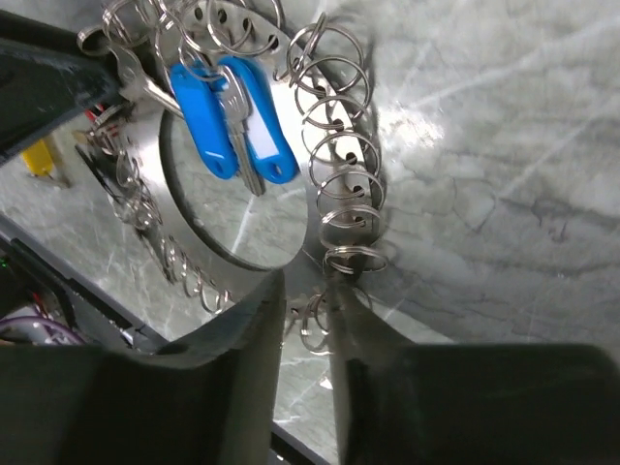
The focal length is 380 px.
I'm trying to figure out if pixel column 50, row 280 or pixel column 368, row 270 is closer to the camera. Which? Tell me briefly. Pixel column 368, row 270, it seems.
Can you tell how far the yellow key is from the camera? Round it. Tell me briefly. 0.26 meters from the camera.
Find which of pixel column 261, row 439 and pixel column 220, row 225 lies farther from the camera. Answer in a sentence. Pixel column 220, row 225 lies farther out.
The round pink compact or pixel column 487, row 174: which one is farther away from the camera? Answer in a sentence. I don't see any round pink compact in this image.
